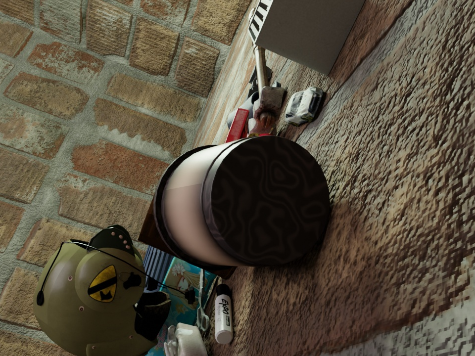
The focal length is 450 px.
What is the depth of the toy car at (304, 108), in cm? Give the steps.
Opposite edges: (287, 105), (322, 104)
True span ~ 5.2 cm
Span in pixels = sqrt((322 - 287)**2 + (105 - 104)**2) = 35 px
Depth = focal length * true span / span in pixels = 450 * 5.2 / 35 = 66.9 cm
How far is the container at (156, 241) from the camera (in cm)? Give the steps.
Opposite edges: (146, 212), (230, 277)
True span ~ 18.7 cm
Span in pixels = sqrt((230 - 146)**2 + (277 - 212)**2) = 106 px
Depth = focal length * true span / span in pixels = 450 * 18.7 / 106 = 79.4 cm
